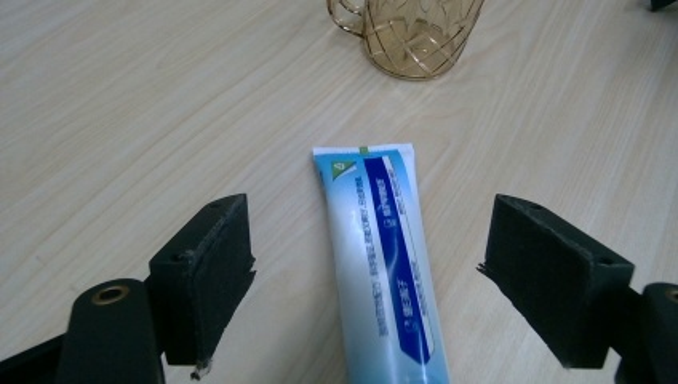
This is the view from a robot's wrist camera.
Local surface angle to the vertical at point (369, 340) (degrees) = 59
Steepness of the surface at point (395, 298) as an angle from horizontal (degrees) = 8
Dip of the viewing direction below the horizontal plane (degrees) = 62
